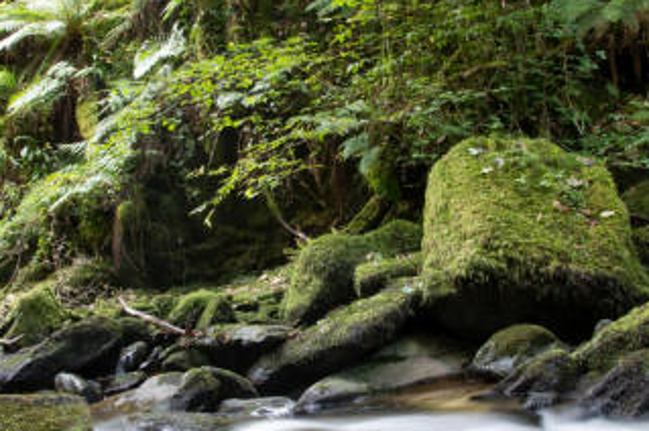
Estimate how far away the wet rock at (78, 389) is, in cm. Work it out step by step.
Opposite edges: (54, 377), (103, 396)
Actual size ≈ 40.0 cm
Size in pixels = sqrt((103 - 54)^2 + (396 - 377)^2) = 53 px
Focal length ≈ 750 px
Depth = focal length * actual size / size in pixels = 750 * 40.0 / 53 = 566.0 cm
